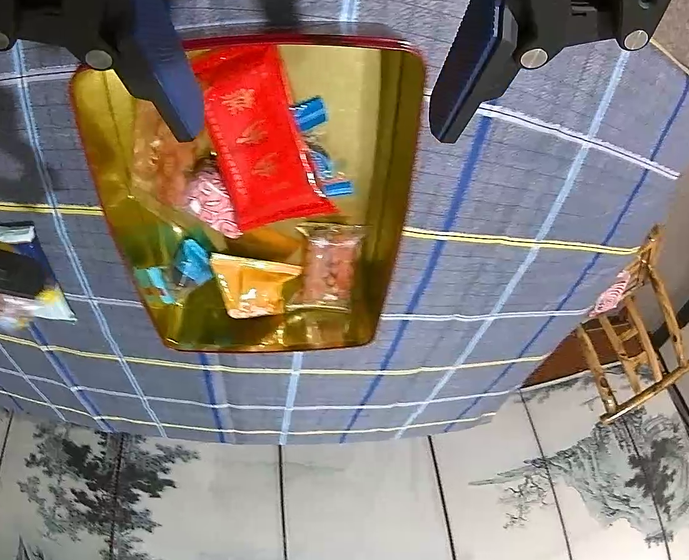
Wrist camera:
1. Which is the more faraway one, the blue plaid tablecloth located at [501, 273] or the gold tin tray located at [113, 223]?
The blue plaid tablecloth.
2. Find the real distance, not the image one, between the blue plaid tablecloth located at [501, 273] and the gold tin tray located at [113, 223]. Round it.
~33 cm.
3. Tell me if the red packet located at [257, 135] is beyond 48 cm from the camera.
No.
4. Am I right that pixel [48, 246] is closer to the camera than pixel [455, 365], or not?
Yes.
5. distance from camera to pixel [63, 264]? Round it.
~28 cm.
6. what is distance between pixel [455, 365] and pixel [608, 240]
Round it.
~25 cm.
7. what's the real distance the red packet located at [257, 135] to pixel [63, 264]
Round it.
~23 cm.
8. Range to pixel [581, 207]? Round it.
~30 cm.
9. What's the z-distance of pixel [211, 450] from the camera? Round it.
~105 cm.
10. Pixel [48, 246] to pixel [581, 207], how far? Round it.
~48 cm.
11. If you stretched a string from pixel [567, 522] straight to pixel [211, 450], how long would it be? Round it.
~130 cm.
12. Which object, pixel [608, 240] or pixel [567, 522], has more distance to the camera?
Pixel [567, 522].
